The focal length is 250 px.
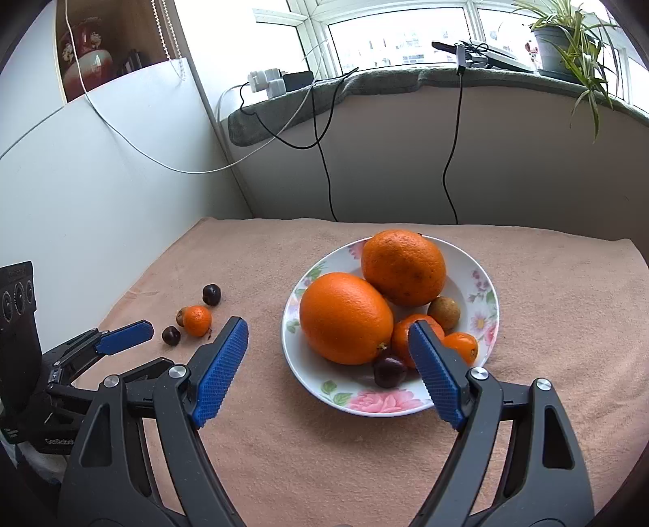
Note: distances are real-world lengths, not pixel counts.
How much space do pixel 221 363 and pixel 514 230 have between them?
1.083ft

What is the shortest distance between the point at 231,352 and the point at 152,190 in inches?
18.34

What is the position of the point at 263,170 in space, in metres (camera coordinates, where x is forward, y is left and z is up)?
(0.540, 0.145, 0.196)

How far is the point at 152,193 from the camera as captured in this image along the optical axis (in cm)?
40.2

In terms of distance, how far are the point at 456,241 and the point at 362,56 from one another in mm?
1114

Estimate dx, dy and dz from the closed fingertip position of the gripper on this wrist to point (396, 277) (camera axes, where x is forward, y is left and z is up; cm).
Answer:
(4.5, -5.0, 2.1)

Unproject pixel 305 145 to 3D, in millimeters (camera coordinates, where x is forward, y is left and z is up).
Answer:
(448, 39, 213)

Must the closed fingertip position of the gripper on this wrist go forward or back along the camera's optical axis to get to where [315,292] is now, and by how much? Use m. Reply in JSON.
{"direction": "forward", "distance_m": 0.051}

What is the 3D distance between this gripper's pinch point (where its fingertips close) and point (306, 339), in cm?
6.1

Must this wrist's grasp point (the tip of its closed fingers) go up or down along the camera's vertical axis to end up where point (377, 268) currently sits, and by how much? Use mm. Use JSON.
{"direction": "up", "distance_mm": 28}

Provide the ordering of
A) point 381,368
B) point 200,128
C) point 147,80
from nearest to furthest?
point 381,368 → point 147,80 → point 200,128

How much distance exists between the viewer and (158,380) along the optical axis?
0.205 ft

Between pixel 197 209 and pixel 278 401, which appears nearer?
pixel 278 401

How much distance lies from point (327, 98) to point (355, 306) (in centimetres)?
36.9

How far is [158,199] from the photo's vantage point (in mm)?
415

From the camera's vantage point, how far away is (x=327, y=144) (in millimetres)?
429

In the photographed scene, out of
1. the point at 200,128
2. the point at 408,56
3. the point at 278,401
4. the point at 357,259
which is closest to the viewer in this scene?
the point at 278,401

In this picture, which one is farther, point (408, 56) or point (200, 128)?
point (408, 56)

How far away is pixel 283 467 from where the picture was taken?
132mm

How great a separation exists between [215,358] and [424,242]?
0.16m

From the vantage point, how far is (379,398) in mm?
144

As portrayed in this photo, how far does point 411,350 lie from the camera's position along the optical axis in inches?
4.17

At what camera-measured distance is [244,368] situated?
0.702 feet

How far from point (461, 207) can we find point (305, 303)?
14.11 inches

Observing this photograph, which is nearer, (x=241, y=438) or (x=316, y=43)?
(x=241, y=438)

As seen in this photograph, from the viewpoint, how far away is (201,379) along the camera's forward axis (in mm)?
69

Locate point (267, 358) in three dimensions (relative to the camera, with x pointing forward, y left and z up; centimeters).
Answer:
(21.8, 5.6, -9.7)
